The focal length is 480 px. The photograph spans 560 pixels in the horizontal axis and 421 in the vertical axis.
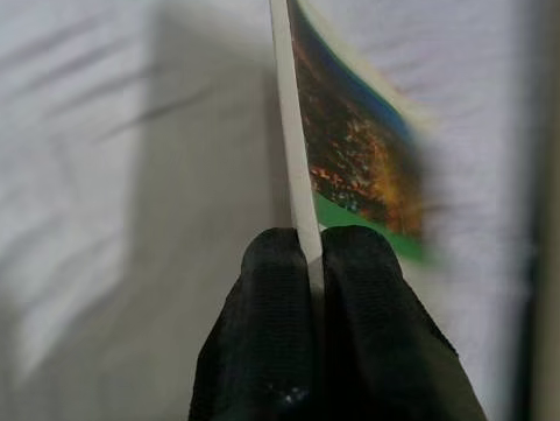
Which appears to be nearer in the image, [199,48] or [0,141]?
[0,141]

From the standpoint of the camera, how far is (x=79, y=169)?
15.5 cm

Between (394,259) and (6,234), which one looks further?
(6,234)

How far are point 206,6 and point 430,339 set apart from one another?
0.560 feet

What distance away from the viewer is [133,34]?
171 mm

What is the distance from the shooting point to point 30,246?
144mm

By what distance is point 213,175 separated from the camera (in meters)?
0.186

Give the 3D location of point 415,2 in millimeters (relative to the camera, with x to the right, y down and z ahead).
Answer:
(82, -126, 286)

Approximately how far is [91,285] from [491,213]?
269 millimetres

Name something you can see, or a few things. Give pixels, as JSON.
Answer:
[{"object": "booklet", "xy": [355, 152]}]

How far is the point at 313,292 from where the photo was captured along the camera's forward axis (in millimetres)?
79

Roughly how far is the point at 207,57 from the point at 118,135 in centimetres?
5.1

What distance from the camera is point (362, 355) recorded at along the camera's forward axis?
0.199ft

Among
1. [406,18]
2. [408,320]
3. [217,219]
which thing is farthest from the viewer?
[406,18]

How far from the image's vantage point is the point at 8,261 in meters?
0.140

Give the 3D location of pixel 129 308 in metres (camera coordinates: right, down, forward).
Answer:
(-0.052, 0.034, 0.162)

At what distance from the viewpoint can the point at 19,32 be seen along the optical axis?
14.7 centimetres

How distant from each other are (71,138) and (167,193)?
0.038 metres
